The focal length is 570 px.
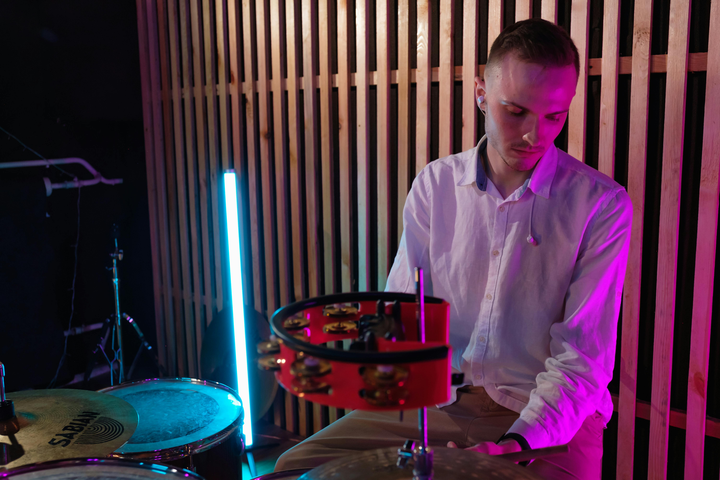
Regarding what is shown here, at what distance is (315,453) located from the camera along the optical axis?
1.40m

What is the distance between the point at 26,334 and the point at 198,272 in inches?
38.8

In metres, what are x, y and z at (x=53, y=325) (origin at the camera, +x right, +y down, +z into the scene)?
(-1.76, 0.49, 3.30)

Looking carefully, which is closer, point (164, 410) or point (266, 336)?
point (164, 410)

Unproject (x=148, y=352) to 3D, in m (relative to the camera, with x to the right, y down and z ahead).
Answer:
(-1.19, 0.63, 3.24)

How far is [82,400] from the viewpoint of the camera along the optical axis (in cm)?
155

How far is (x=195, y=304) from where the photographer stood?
339 centimetres

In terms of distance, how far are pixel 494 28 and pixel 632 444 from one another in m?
1.46

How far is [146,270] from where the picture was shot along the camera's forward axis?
3.72 meters

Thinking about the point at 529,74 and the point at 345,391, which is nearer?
the point at 345,391

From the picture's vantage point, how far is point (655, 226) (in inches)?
69.9

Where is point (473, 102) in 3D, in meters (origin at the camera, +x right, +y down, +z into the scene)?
(0.41, -0.49, 2.05)

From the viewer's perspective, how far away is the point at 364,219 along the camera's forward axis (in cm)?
246

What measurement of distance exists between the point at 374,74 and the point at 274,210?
907mm

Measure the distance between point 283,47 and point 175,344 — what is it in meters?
2.02

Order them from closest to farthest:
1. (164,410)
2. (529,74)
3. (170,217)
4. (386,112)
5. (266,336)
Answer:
(529,74), (164,410), (386,112), (266,336), (170,217)

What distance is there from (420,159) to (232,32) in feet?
4.33

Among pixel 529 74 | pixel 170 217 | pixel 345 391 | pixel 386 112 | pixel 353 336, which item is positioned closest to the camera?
pixel 345 391

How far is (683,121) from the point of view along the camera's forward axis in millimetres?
1646

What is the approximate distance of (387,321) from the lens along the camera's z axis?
0.78m

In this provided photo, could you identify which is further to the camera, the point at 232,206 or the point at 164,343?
the point at 164,343

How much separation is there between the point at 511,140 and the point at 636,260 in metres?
0.66

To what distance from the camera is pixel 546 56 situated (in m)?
1.36
